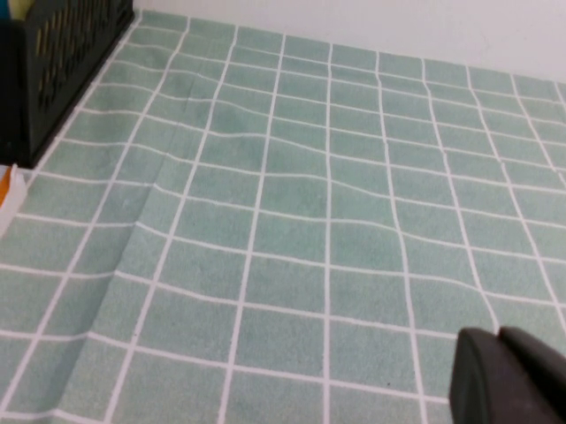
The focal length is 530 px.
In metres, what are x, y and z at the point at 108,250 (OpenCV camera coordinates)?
(-0.096, 0.018, 0.305)

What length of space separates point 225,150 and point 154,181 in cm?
6.5

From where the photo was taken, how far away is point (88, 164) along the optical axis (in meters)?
0.357

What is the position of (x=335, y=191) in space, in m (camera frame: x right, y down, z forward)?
(0.043, -0.020, 0.383)

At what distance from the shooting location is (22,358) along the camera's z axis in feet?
0.819

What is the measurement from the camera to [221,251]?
32.1 cm

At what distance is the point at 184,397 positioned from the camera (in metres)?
0.250

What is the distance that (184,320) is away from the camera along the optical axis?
0.280 m

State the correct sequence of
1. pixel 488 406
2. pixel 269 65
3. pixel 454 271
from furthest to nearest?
pixel 269 65
pixel 454 271
pixel 488 406

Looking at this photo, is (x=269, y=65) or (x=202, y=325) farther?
(x=269, y=65)

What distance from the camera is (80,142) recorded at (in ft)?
1.222

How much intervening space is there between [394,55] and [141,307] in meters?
0.407

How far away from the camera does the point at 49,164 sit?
35.0cm

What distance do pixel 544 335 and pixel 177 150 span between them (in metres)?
0.266

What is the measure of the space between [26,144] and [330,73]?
289 mm

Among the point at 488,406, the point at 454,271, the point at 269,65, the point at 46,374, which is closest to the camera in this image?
the point at 488,406

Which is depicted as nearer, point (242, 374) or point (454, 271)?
point (242, 374)

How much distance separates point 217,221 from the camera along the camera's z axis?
0.339 metres

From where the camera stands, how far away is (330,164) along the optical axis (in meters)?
0.405

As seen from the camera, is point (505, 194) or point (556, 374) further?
point (505, 194)

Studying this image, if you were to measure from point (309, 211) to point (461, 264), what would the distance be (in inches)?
4.13

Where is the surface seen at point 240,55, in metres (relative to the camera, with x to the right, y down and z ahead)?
(-0.033, -0.155, 0.508)

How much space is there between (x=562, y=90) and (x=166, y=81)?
0.413 metres
